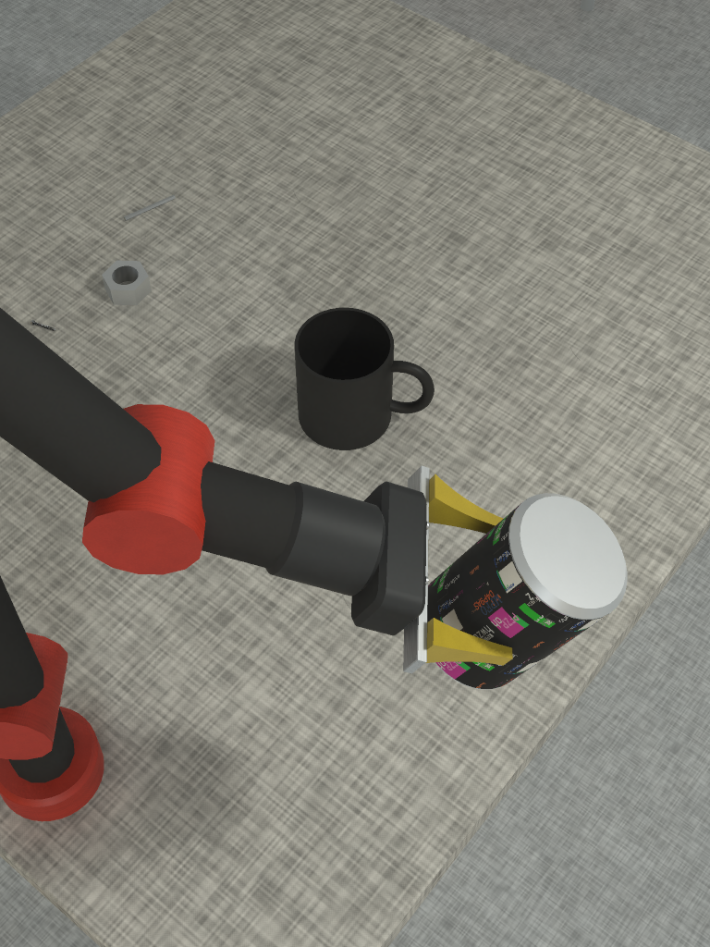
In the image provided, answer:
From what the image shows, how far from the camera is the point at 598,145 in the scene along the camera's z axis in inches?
53.42

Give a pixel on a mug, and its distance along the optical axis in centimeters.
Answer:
(348, 358), 114.6 centimeters

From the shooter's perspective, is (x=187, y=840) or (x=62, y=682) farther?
(x=187, y=840)

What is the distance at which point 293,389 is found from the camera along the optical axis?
1.16 m

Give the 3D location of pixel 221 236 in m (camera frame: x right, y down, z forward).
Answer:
(-0.132, -0.234, 1.278)

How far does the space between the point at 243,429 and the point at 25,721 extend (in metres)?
0.40

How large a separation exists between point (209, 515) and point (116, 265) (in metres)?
0.65

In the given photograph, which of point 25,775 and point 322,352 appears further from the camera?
point 322,352

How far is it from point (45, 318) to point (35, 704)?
0.50 m

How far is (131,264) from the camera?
1.23 metres

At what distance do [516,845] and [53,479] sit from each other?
3.002 feet

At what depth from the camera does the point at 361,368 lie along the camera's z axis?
1153mm

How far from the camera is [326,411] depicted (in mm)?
1084

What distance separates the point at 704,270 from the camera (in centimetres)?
125.1

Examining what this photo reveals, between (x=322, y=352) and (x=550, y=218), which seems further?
(x=550, y=218)

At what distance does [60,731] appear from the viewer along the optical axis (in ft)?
2.90

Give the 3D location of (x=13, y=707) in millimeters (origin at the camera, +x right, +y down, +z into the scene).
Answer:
(-215, 147, 813)

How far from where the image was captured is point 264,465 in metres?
1.11
